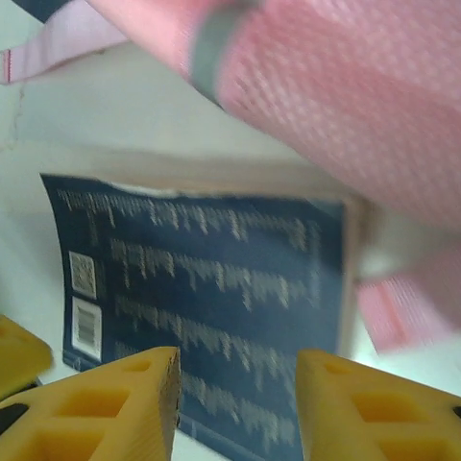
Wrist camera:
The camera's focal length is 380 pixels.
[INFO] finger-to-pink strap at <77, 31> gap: 21.3 cm
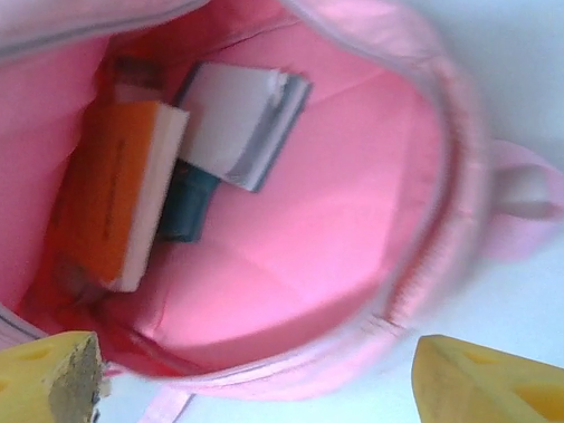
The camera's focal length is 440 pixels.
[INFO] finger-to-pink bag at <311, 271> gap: 20.3 cm
